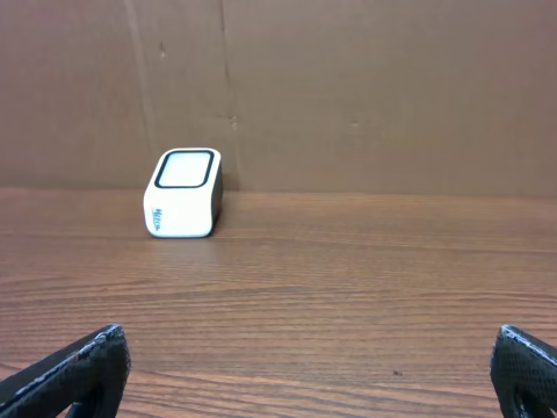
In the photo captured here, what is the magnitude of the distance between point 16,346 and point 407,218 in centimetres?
47.1

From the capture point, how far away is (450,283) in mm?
395

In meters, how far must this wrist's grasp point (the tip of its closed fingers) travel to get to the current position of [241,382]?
0.23

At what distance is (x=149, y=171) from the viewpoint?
67.5cm

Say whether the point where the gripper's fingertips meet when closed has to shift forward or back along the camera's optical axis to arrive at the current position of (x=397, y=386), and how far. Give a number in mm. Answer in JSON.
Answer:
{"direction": "forward", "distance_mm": 191}

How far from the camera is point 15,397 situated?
0.209ft

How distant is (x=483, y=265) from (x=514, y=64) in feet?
0.99

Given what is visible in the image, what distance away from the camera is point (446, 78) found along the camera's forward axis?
53.1 centimetres

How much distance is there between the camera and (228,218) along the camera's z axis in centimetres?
56.3

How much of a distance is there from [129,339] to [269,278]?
0.494ft

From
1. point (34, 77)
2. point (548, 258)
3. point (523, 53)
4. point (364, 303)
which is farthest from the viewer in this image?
point (34, 77)

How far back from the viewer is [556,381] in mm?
67

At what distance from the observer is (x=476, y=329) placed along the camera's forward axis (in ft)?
1.09

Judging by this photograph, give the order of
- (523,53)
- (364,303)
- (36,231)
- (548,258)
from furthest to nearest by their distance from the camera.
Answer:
(36,231) → (523,53) → (548,258) → (364,303)

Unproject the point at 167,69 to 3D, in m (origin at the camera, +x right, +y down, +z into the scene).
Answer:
(-0.169, -0.215, 0.591)

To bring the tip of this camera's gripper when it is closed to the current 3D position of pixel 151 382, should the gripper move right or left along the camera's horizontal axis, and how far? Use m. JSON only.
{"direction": "left", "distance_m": 0.108}

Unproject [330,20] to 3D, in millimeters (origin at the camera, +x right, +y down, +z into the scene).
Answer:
(74, -266, 524)

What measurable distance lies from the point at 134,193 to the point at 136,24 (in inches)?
10.54

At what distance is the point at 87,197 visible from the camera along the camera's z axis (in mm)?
659

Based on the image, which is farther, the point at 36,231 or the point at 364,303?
the point at 36,231

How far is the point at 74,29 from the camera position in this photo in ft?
1.93

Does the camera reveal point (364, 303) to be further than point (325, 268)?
No

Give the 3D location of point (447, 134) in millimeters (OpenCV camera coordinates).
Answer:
(263, -116, 565)

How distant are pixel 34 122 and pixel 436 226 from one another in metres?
0.68

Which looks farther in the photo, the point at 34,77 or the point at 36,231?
the point at 34,77

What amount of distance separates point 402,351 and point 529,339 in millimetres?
262

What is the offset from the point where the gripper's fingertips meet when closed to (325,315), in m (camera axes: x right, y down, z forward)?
(0.039, 0.069, 0.268)
